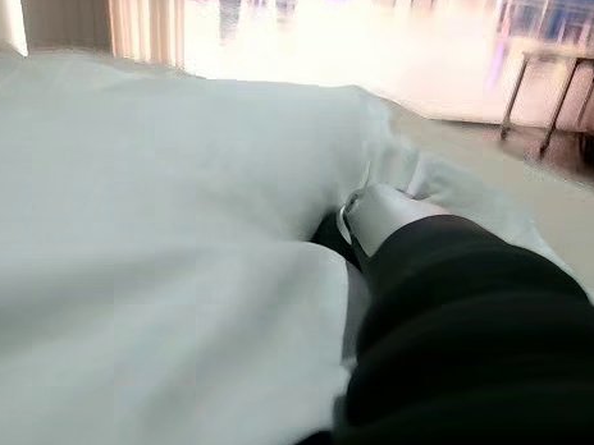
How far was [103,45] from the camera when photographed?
289.1 cm

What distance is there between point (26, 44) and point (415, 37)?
9.295ft

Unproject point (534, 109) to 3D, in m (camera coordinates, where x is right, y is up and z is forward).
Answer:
(1.998, 0.968, 3.476)

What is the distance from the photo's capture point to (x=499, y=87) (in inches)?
135.84

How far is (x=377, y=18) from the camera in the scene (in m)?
3.067

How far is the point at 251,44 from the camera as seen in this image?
3052 millimetres

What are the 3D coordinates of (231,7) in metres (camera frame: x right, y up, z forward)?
(-0.498, 1.639, 2.902)

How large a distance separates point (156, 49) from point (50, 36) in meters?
0.733

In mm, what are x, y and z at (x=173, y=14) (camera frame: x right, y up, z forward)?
(-934, 1580, 2876)

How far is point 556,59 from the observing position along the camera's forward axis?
3.284 meters

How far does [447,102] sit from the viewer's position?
3.473 m

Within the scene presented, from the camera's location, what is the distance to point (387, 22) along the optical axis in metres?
3.092

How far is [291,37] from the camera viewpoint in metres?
3.062

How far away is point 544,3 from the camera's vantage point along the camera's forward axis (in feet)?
10.354
